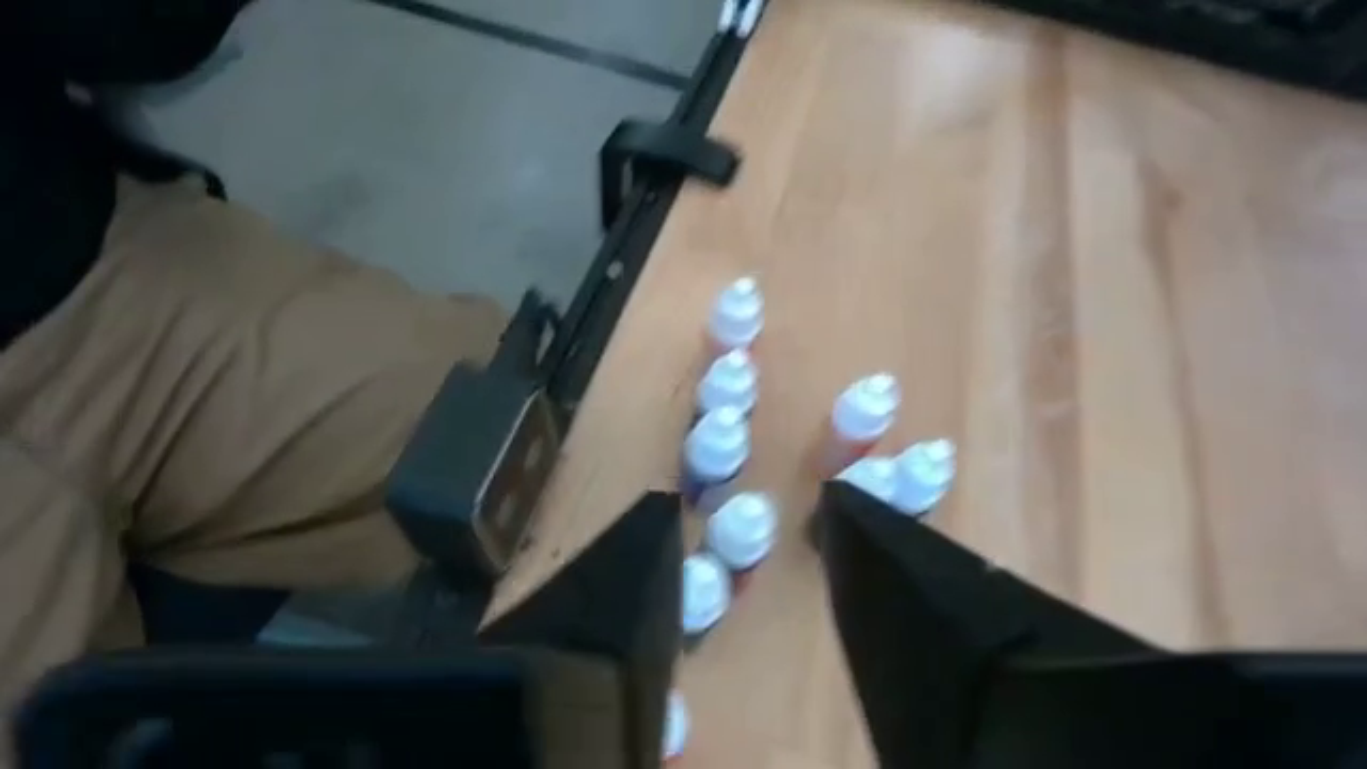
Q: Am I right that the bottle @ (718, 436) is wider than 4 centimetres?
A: no
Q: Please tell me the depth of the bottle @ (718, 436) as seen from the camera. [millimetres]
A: About 199 millimetres from the camera.
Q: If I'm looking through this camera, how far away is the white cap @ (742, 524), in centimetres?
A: Its depth is about 19.1 centimetres.
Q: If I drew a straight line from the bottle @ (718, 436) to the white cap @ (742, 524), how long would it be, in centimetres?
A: About 2.6 centimetres apart.
